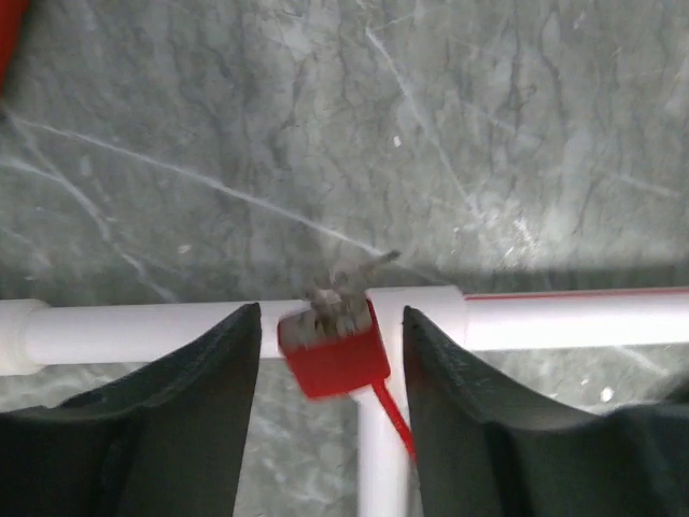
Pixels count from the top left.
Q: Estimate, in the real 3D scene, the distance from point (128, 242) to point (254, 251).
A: 5.8 centimetres
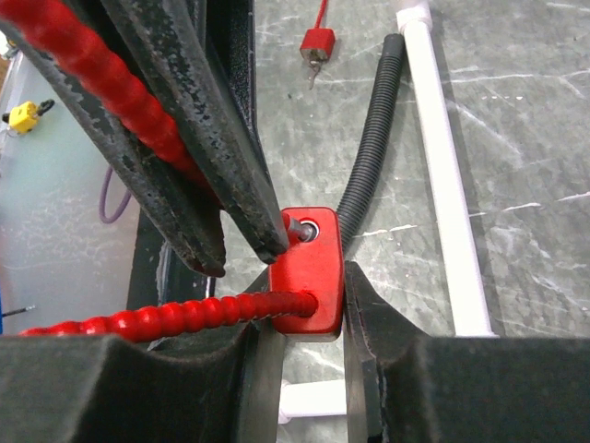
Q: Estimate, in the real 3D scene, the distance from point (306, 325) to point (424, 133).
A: 28.1 centimetres
